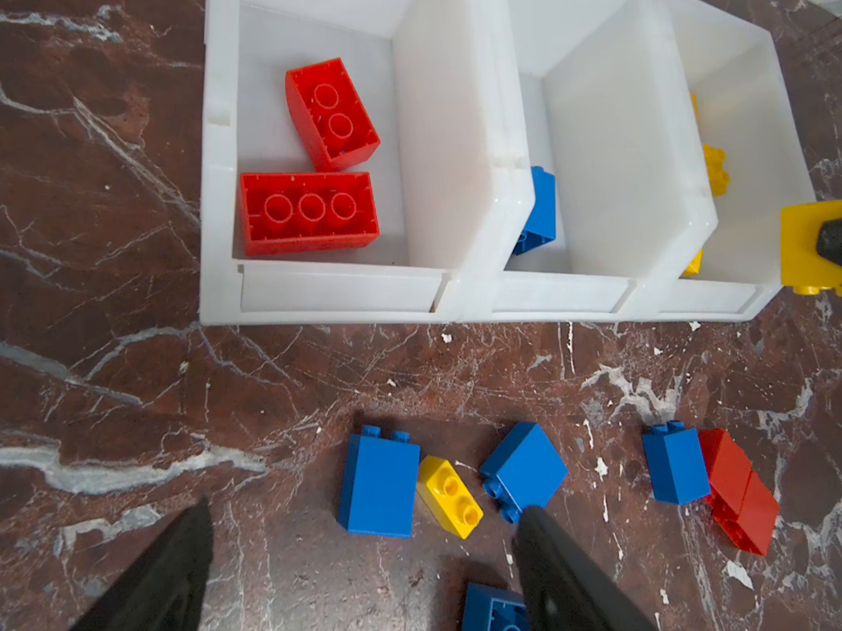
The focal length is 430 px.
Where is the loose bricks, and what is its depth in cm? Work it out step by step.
Pixel: (378, 489)
Edges: (343, 477), (416, 485)
Size in the image = √((416 − 343)² + (485 − 477)²) = 73 px
True size ≈ 3.4 cm
Distance = focal length × true size ÷ size in the image = 430 × 3.4 ÷ 73 = 20.0 cm
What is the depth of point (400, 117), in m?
0.258
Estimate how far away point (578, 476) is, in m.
0.258
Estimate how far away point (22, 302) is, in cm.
17.5
